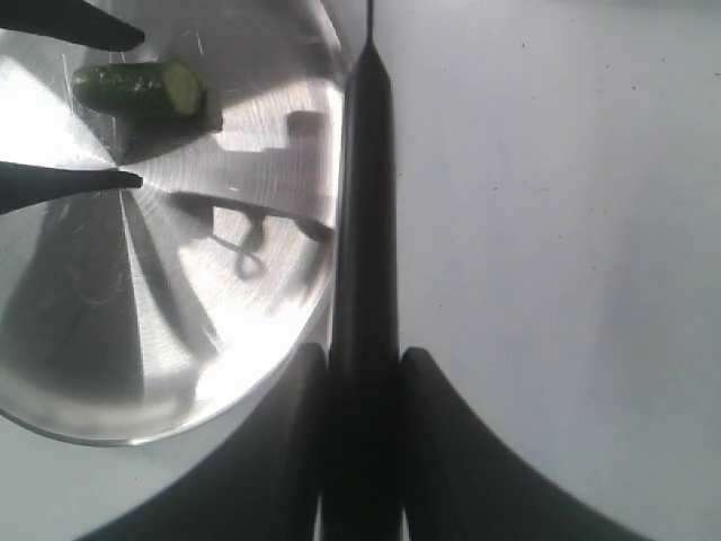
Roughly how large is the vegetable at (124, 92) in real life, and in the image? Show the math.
Real size ~ 6.4 cm
Edges: (76, 96), (203, 87)
Size in the image = sqrt((203 - 76)**2 + (96 - 87)**2) = 127 px
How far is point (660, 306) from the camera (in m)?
0.213
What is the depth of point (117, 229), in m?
0.280
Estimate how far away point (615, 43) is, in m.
0.221
